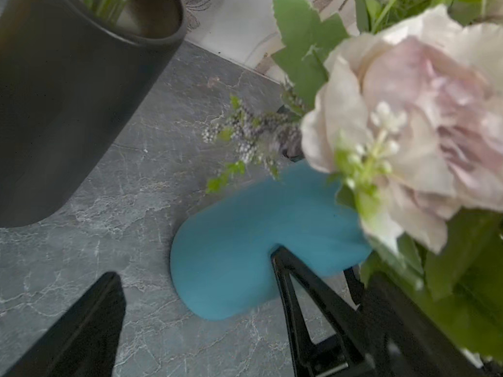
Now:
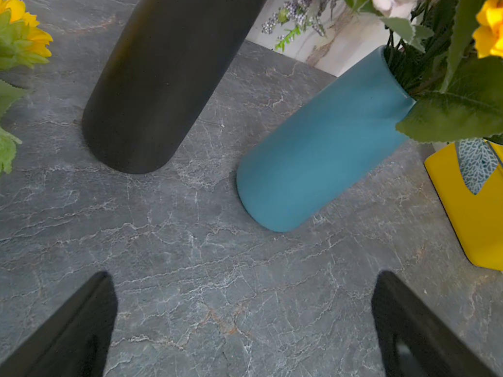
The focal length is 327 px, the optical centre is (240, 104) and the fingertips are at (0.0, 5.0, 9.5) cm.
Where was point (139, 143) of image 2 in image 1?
[14, 193]
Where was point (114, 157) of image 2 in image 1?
out of view
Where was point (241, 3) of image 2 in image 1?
[134, 57]
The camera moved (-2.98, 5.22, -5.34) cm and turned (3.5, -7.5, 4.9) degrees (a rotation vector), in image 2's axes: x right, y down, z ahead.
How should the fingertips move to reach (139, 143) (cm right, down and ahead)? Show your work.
Same point in image 1: (14, 193)
Lens distortion: small
With the camera's turn undone = (14, 193) rotated by (-3.5, 7.5, -4.9) degrees = (77, 224)
Parallax in y = 224 - 143 = 81 px
Pixels from centre = 224 - 104 = 120 px
Depth = (focal length * move down - pixels from centre * move ahead) / parallax = (327 * 5.22 - 120 * (-5.34)) / 81 = (1706.94 - (-640.8)) / 81 = 2347.74 / 81 = 29.0 cm
Right of the camera ≈ -9.0 cm
Down from the camera ≈ 3.2 cm
From the fingertips = (right, down, depth) - fingertips = (-9.0, 3.2, 29.0) - (0.0, 5.0, 9.5) = (-9.0, -1.8, 19.5) cm
Between the fingers? no
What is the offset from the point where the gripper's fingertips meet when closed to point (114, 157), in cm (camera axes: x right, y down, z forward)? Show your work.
Same point in image 1: out of view, so can't triangulate
Estimated depth ≈ 29.4 cm
Right of the camera ≈ -11.3 cm
Down from the camera ≈ 4.5 cm
From the fingertips = (right, down, depth) - fingertips = (-11.3, 4.5, 29.4) - (0.0, 5.0, 9.5) = (-11.3, -0.5, 19.9) cm
Between the fingers? no
